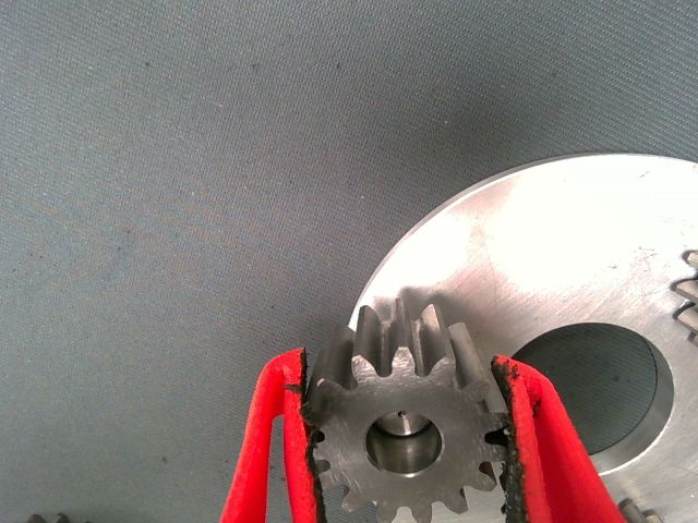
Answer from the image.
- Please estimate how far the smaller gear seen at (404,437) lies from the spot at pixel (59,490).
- It's about 14.0 centimeters.
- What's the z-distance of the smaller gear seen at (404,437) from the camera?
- Estimated at 9.1 centimeters.
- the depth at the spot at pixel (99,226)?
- About 12.1 centimeters.
